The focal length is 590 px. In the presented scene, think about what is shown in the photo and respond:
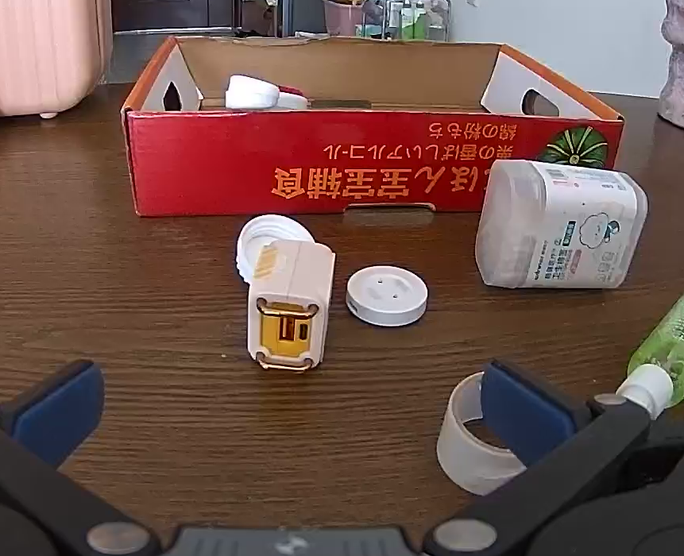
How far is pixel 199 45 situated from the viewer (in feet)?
1.651

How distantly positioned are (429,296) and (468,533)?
24.5cm

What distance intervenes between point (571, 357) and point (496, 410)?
15.9cm

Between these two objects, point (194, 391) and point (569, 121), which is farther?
point (569, 121)

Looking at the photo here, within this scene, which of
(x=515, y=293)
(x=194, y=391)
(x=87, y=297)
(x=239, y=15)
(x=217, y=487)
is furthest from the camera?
(x=239, y=15)

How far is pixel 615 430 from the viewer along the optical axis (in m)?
0.087

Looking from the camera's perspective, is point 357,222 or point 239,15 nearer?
point 357,222

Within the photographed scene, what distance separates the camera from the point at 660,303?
1.024ft

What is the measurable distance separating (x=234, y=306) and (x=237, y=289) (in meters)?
0.015

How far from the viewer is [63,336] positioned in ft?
0.850

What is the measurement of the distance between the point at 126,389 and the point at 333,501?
0.326 feet

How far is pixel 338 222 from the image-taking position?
365 mm

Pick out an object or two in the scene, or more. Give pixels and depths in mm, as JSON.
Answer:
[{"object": "red cardboard box", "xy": [369, 167], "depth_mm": 356}]

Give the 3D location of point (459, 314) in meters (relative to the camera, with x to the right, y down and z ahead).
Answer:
(0.059, 0.019, 0.297)

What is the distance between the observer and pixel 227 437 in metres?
0.222

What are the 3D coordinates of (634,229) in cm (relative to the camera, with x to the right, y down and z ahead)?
(15.7, -2.3, 29.1)

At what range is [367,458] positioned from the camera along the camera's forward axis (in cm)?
21.9

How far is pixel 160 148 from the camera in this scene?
1.074ft
